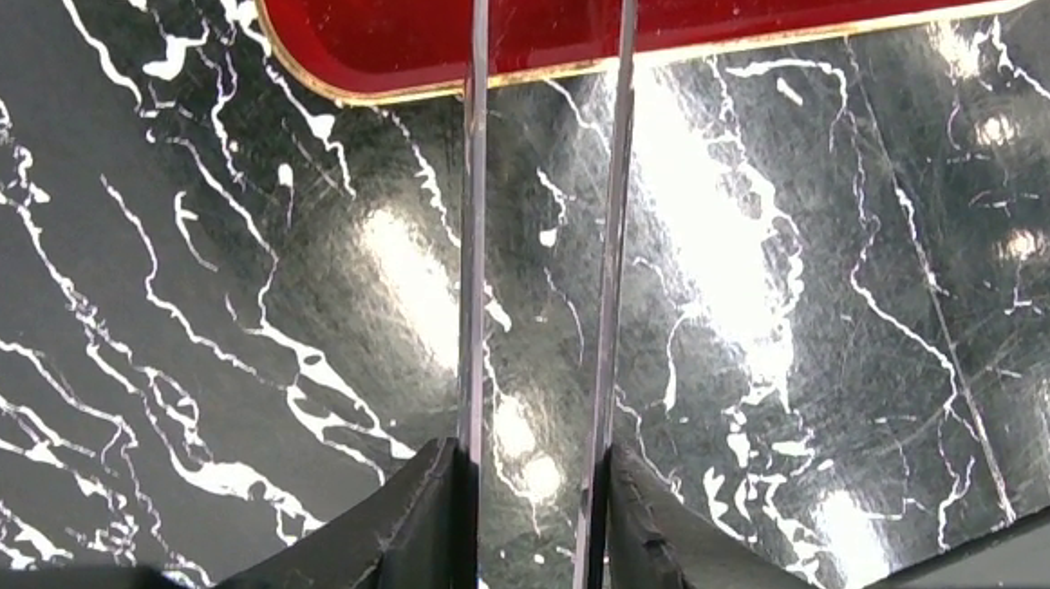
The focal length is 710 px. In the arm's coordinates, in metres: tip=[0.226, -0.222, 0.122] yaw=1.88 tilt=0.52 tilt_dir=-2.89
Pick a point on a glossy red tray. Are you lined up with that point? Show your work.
Glossy red tray: at (365, 8)
Where the gripper would land: (528, 315)
Offset right in the picture ~ -0.049 m
Offset up in the picture ~ 0.099 m
Picture right, in the arm's axes = (cos(yaw), sin(yaw)) = (cos(1.88), sin(1.88)) = (-0.304, 0.953)
Picture up, in the arm's axes = (-sin(yaw), cos(yaw)) = (-0.953, -0.304)
Move = offset right * picture right + offset up * picture up = -0.049 * (-0.304, 0.953) + 0.099 * (-0.953, -0.304) = (-0.079, -0.077) m
Target = tip + move = (0.226, -0.222) + (-0.079, -0.077) = (0.147, -0.299) m
Length of the move = sqrt((-0.079)**2 + (-0.077)**2) = 0.110 m
Lined up (within 0.02 m)? 0.110 >= 0.02, so no
